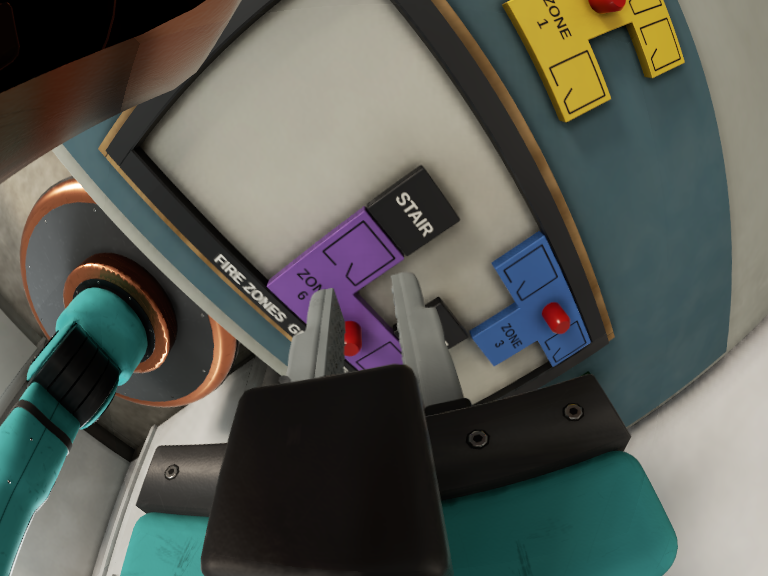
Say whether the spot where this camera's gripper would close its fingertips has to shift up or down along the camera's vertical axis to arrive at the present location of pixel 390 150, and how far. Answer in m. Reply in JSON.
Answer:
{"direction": "up", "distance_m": 0.073}

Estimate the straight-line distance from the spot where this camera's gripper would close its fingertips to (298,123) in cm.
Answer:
9.1

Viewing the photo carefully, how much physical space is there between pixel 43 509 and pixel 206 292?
1.940 metres

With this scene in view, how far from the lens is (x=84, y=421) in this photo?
391mm

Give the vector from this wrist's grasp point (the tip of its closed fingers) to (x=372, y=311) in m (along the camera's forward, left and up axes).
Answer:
(0.055, -0.001, -0.009)

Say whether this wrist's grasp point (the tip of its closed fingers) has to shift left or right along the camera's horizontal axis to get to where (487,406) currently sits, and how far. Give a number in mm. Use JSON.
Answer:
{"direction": "right", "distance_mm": 29}

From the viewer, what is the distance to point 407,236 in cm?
18.7

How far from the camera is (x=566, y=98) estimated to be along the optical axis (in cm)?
15.5

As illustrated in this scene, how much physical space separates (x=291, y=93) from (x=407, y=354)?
0.430 feet

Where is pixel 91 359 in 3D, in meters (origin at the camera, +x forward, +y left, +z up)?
(0.424, 0.453, -0.111)

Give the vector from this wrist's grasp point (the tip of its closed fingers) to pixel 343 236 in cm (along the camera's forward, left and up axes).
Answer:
(2.5, 1.3, 3.2)

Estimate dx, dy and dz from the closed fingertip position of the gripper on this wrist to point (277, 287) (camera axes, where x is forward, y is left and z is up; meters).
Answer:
(0.038, 0.052, 0.005)

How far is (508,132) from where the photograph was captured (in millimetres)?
160

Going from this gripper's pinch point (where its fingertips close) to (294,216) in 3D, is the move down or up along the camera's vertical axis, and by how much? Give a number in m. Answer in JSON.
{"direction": "up", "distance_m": 0.043}

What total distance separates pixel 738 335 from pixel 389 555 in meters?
0.535

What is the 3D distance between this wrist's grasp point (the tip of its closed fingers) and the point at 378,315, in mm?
61

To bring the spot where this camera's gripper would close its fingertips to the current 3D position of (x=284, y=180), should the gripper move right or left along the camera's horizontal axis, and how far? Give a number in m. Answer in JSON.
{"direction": "left", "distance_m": 0.043}

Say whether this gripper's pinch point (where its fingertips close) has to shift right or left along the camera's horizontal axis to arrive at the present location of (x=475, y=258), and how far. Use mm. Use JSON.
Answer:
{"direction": "right", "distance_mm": 61}

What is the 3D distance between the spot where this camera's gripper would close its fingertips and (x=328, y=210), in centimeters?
5.7

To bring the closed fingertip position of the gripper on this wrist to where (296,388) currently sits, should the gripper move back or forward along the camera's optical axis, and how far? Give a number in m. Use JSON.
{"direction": "back", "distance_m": 0.102}
